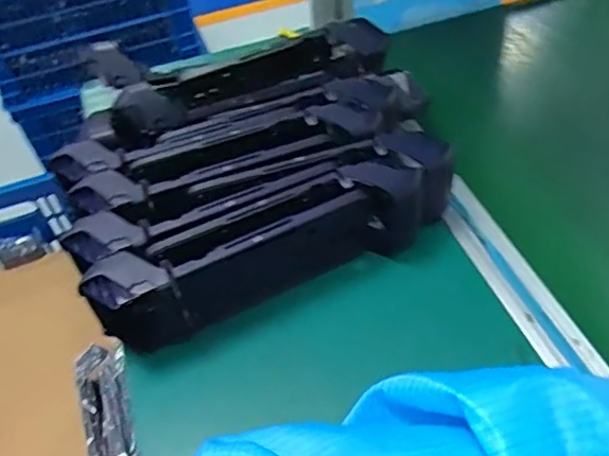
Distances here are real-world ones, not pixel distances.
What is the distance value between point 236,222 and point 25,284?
3.149ft

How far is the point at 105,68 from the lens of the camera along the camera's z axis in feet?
2.02

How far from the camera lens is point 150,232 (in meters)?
0.45

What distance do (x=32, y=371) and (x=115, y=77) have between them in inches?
43.35

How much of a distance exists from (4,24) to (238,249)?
0.86 m

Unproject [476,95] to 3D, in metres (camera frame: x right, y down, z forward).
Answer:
(0.226, -0.173, 0.778)

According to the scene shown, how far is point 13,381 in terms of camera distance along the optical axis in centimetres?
143.7

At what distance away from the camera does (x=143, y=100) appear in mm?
560

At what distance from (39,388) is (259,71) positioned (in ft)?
3.98

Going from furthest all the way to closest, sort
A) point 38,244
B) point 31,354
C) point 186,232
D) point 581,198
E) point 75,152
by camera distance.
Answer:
point 31,354 → point 38,244 → point 581,198 → point 75,152 → point 186,232

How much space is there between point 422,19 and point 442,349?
497 mm

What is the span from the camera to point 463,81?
2.576 ft

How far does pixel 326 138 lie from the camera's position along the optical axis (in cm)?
50.9

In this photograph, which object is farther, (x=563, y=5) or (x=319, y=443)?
(x=563, y=5)

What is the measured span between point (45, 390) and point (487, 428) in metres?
1.47

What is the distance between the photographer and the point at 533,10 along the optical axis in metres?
0.83

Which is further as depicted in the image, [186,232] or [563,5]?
[563,5]

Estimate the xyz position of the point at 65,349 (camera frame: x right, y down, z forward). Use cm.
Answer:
(-60.2, 30.6, 149.1)

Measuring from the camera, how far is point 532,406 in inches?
11.73

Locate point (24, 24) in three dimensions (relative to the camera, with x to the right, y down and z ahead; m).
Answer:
(-0.509, -0.370, 1.080)

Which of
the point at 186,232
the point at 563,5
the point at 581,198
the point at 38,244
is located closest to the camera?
the point at 186,232

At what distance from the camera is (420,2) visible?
0.77 metres

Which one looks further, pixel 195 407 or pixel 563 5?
pixel 563 5
